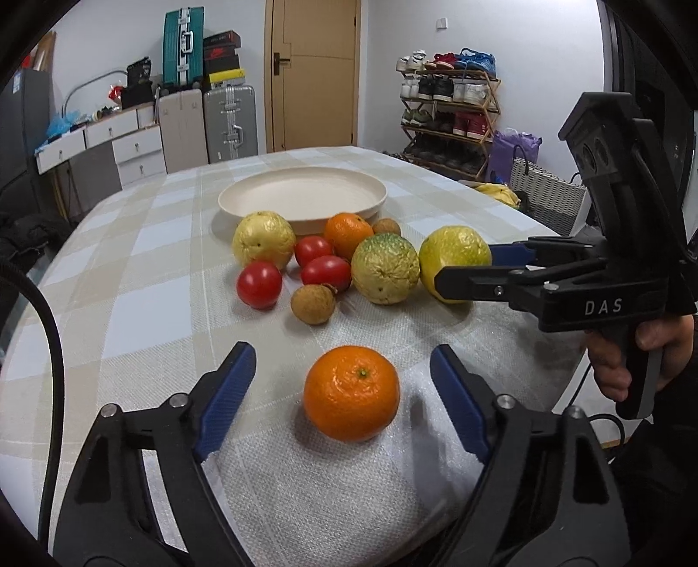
> please estimate depth for the small round orange mandarin seen at (351, 393)
Roughly is fine.
11 cm
> Point to the checked-cloth worktop.
(131, 314)
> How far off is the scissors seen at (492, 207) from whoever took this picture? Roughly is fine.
No scissors in view, so I can't say.
> How far is the spot at (184, 114) from where the picture was taken? Roughly is fine.
135 cm
